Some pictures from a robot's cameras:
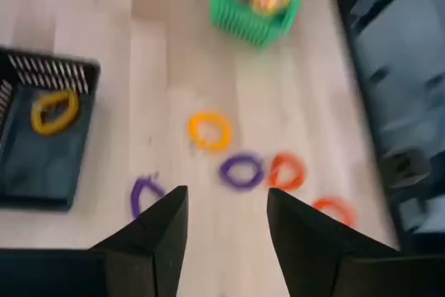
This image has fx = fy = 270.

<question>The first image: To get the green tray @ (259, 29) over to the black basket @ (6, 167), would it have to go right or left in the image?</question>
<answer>left</answer>
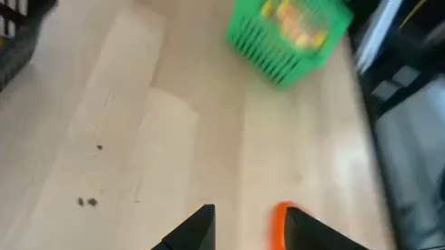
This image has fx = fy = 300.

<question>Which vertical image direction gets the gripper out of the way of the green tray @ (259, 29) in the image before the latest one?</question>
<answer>down</answer>
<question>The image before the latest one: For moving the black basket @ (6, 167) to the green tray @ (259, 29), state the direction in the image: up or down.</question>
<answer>up</answer>
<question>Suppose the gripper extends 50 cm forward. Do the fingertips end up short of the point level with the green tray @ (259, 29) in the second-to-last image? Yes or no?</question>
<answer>No</answer>
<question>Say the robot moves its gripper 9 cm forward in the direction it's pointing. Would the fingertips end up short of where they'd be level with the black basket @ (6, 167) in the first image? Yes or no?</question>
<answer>Yes</answer>
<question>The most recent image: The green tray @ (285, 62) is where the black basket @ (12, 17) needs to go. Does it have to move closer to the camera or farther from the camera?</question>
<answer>farther</answer>
